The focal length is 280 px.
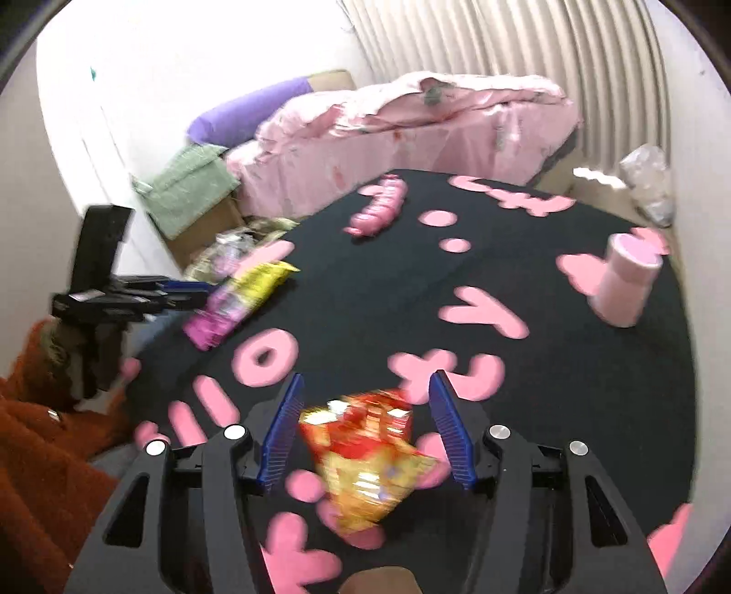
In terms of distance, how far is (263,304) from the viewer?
28.8 centimetres

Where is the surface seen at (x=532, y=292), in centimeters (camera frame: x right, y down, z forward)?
(15.1, -1.3, 22.4)

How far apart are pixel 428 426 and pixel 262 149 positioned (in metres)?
1.392

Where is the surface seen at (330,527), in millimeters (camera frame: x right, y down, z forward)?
(-20, 126, 124)

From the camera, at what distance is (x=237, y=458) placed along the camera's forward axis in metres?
0.065

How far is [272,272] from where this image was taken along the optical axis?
0.930ft

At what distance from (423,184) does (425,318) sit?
31.0cm

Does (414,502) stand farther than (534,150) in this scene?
No

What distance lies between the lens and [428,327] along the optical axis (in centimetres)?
22.2

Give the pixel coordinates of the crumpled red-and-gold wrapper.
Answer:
[366, 452]

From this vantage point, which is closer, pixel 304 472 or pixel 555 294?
pixel 304 472

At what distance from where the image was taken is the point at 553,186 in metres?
0.972

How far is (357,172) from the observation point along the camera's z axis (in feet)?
2.565

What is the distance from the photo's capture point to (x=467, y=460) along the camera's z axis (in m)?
0.067

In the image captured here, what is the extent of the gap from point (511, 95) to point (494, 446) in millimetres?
898

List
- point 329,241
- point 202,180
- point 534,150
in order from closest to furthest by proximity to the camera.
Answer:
point 329,241 → point 534,150 → point 202,180

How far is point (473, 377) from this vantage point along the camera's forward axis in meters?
0.180

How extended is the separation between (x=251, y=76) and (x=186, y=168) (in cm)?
109.5
